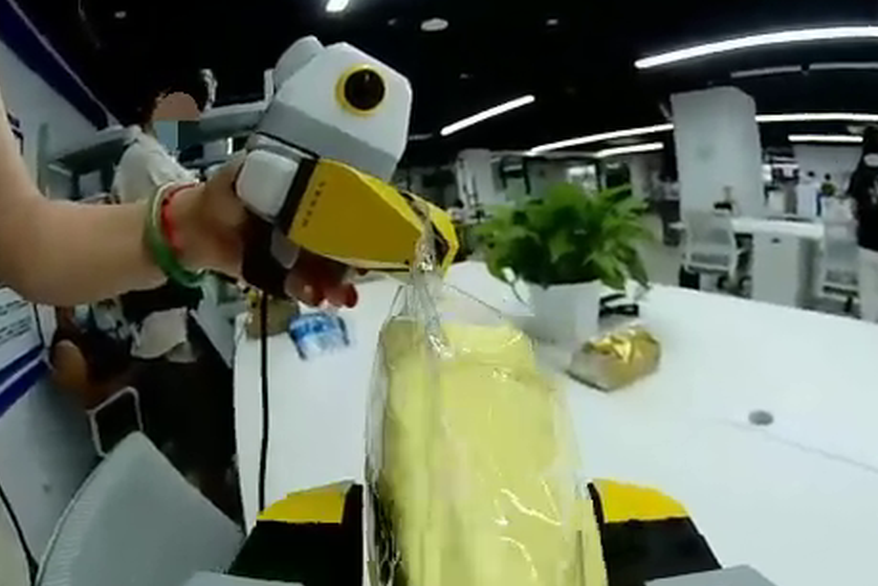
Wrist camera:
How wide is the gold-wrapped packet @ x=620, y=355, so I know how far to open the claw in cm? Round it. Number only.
8
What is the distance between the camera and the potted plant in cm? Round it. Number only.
70
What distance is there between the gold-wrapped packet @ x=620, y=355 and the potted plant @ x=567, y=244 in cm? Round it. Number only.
22
